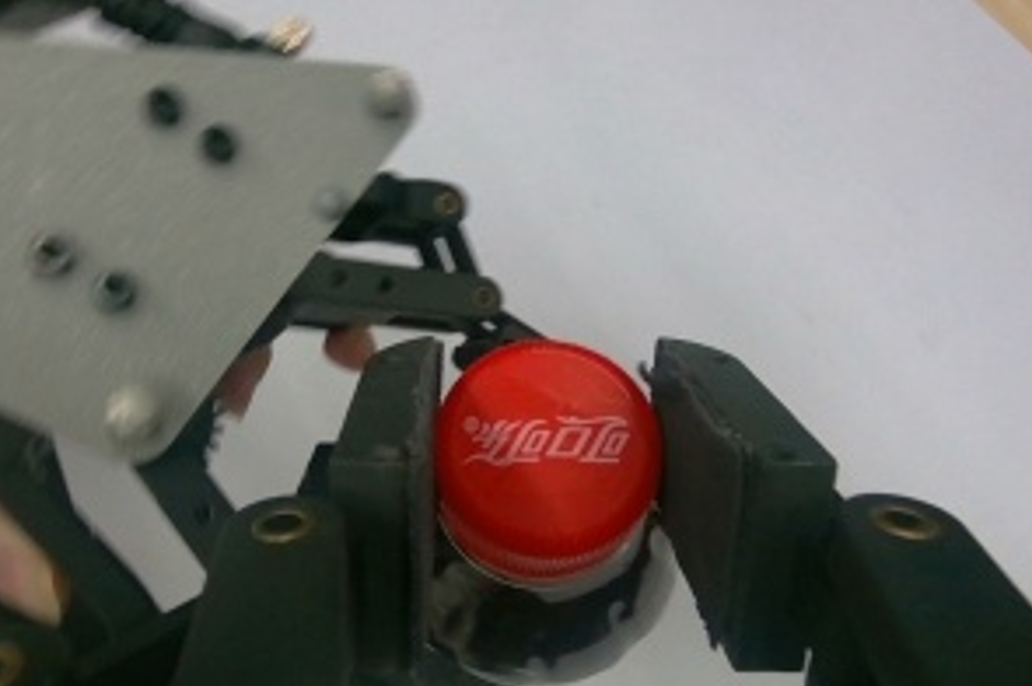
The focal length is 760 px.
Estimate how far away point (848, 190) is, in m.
0.346
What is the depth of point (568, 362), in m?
0.114
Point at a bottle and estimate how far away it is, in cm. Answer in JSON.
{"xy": [554, 558], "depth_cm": 10.8}
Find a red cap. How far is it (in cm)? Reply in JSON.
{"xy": [547, 428], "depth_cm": 10.6}
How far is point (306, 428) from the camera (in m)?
0.322
